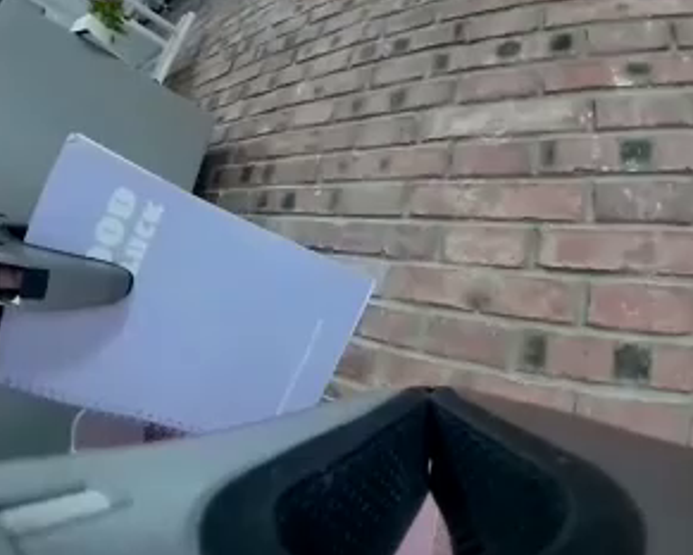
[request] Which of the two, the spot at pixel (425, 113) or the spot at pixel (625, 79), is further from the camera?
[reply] The spot at pixel (425, 113)
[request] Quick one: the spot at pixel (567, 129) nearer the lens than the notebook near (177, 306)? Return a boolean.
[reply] False
